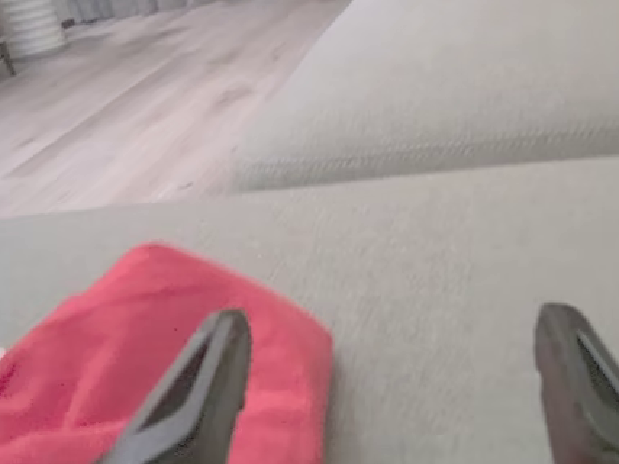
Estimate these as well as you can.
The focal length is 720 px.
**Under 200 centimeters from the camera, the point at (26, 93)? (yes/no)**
no

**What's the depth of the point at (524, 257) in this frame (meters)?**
The point at (524, 257) sits about 0.305 meters away.

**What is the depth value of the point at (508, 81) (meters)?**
Close to 0.612 meters.

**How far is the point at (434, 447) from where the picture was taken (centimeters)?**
The point at (434, 447) sits about 21.8 centimeters away.

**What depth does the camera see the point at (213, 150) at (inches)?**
69.5 inches or so.

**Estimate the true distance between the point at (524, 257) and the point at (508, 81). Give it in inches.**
They're about 13.6 inches apart.

